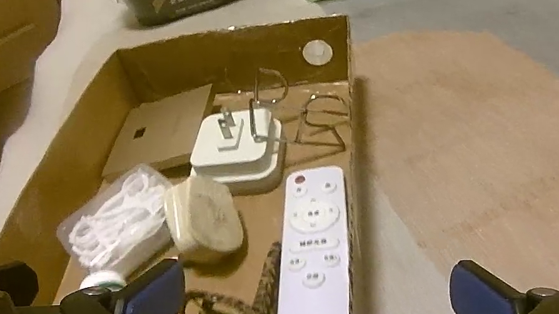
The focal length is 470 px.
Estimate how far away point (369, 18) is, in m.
0.487
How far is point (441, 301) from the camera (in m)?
0.242
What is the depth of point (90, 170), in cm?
34.1
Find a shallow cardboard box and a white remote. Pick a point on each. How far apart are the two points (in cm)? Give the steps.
Shallow cardboard box: at (223, 58), depth ≈ 39.2 cm
White remote: at (313, 293), depth ≈ 23.5 cm
Difference in the image plane ≈ 17.3 cm
Depth difference = 39.2 - 23.5 = 15.7 cm
Straight-line distance = sqrt(difference in the image plane^2 + depth difference^2) = sqrt(17.3^2 + 15.7^2) = 23.4 cm
